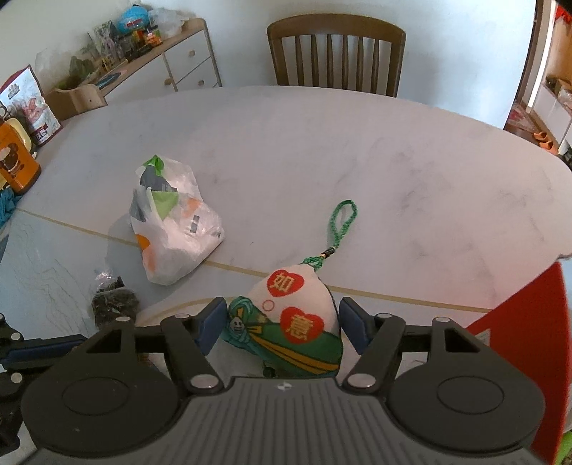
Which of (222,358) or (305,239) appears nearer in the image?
(222,358)

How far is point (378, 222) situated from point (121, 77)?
759mm

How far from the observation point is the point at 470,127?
279 mm

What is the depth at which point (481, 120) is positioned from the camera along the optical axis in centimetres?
83.4

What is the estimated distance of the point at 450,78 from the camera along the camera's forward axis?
2.459 ft

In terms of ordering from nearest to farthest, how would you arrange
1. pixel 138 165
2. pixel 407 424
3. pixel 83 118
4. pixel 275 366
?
1. pixel 407 424
2. pixel 275 366
3. pixel 138 165
4. pixel 83 118

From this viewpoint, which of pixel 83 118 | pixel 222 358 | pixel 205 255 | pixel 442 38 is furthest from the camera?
pixel 442 38

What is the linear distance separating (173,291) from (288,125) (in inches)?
9.03

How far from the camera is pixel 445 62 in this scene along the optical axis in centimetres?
70.7

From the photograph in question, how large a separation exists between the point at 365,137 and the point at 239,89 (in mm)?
233

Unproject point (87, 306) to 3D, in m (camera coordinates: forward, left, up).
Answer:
(0.201, 0.189, -0.065)

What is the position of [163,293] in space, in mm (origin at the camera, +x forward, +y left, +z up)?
(202, 99, -45)

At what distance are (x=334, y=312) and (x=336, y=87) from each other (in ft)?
3.168

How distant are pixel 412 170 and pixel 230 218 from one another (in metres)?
0.186

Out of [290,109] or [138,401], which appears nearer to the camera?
[138,401]

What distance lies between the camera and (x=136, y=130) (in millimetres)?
365

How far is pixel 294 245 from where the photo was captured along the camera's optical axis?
0.213 m

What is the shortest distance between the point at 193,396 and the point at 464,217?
0.252 m

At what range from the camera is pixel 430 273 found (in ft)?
0.606

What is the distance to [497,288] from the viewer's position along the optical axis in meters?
0.167

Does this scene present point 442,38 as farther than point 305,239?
Yes

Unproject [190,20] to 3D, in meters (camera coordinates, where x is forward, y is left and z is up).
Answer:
(0.759, 0.374, 0.879)

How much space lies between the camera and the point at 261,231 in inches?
8.83
